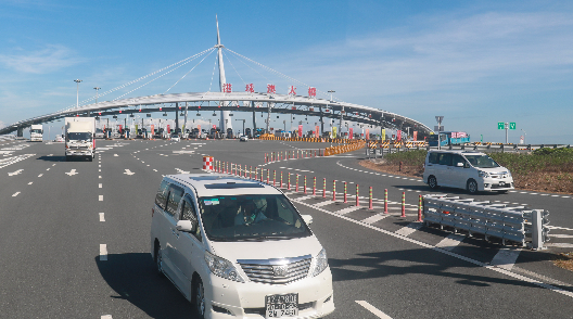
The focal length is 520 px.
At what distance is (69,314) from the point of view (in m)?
6.70

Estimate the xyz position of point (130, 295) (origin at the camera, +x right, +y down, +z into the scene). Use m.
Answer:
(-2.29, 2.00, 7.60)

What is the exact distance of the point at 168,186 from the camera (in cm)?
874

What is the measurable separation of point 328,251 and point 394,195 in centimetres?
1221

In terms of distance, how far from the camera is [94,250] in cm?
1069

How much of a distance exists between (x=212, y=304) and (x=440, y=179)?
2088 cm

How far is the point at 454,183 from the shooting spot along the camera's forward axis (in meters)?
24.4

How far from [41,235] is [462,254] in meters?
9.44

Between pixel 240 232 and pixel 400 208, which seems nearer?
pixel 240 232

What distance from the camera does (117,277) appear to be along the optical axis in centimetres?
861

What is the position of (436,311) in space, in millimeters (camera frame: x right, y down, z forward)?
(2007, 2046, 7219)

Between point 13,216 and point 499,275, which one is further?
point 13,216

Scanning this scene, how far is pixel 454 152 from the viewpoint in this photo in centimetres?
2464

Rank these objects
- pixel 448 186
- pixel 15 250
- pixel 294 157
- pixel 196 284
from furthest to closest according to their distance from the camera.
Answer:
1. pixel 294 157
2. pixel 448 186
3. pixel 15 250
4. pixel 196 284

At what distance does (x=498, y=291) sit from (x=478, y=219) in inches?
173

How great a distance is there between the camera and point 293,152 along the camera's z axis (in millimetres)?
65132

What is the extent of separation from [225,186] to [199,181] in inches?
24.8

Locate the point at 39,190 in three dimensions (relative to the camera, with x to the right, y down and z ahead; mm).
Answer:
(-10630, 1339, 21968)

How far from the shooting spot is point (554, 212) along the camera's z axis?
57.8ft

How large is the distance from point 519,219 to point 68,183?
67.6 feet

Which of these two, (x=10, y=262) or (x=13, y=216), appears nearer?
(x=10, y=262)

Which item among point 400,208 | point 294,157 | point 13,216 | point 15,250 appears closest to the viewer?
point 15,250

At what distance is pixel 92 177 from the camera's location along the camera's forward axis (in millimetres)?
28777
